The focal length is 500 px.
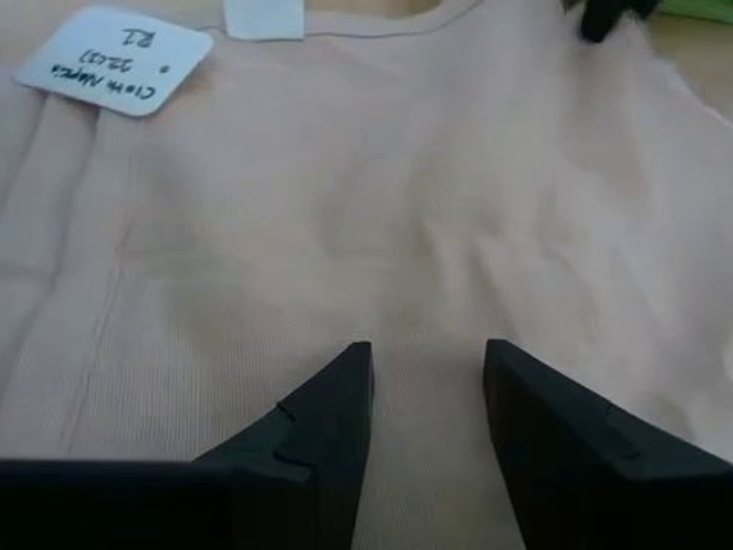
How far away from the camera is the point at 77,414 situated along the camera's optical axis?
109 millimetres

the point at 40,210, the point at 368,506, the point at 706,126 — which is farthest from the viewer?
the point at 706,126

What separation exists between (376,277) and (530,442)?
63mm

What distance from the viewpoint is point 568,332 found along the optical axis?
126 millimetres

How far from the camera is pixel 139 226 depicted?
136 mm

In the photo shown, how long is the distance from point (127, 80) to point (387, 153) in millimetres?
86

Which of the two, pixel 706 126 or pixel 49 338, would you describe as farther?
pixel 706 126

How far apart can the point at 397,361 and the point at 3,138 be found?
135 mm

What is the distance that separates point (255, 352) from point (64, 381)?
0.139ft

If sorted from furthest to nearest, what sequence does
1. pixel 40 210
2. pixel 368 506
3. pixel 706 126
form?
1. pixel 706 126
2. pixel 40 210
3. pixel 368 506

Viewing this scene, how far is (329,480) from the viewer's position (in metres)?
0.061

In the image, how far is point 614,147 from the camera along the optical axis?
0.162 metres

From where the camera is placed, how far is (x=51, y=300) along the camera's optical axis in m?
0.124

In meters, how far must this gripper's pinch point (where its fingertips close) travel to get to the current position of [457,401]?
0.013

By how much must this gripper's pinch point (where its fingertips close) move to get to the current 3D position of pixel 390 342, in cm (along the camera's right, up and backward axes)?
(-0.9, 0.3, -1.2)

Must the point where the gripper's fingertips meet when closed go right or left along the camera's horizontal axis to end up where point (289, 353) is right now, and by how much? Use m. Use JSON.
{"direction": "left", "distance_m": 0.033}

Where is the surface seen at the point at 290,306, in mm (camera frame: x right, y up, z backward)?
(-19, -8, -124)

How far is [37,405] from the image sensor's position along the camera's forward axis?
0.110m

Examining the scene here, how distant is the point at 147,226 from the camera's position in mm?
136

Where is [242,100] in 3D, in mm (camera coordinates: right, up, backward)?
(-40, 57, -162)

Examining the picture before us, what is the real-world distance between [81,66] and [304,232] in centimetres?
9.7

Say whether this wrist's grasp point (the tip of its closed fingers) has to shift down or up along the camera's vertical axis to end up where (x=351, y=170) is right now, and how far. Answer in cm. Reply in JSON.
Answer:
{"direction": "up", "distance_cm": 5.2}

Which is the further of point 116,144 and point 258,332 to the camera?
point 116,144

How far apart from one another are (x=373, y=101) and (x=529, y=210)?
0.064 meters

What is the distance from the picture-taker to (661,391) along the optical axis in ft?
0.394

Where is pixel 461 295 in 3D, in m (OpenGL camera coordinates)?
(0.025, -0.005, -0.128)

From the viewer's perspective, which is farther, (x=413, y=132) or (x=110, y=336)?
(x=413, y=132)
